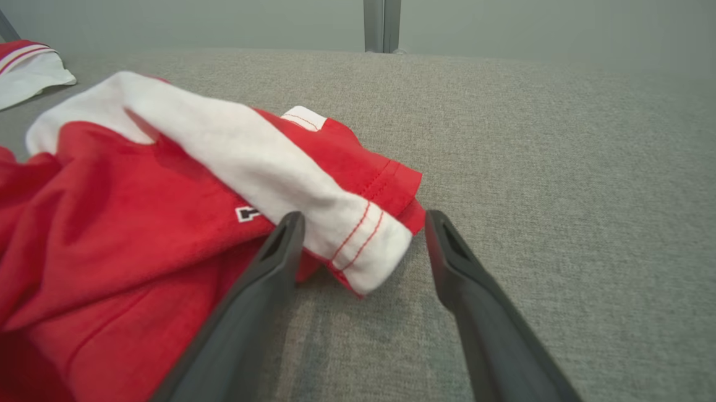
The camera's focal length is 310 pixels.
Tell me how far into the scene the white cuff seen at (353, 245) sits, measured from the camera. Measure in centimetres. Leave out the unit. 9.8
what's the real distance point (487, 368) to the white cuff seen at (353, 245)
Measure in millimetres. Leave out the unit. 50
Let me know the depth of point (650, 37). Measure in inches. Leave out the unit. 19.8
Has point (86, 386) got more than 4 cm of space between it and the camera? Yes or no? Yes
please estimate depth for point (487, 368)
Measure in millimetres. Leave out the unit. 62
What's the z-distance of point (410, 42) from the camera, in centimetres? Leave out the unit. 59.8
